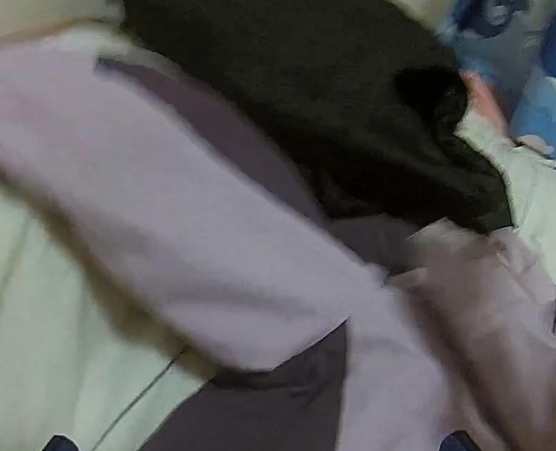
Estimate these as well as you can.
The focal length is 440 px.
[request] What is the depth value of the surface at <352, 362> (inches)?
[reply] 8.9 in
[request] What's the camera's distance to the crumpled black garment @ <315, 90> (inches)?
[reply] 15.2 in
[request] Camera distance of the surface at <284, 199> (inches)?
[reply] 12.9 in
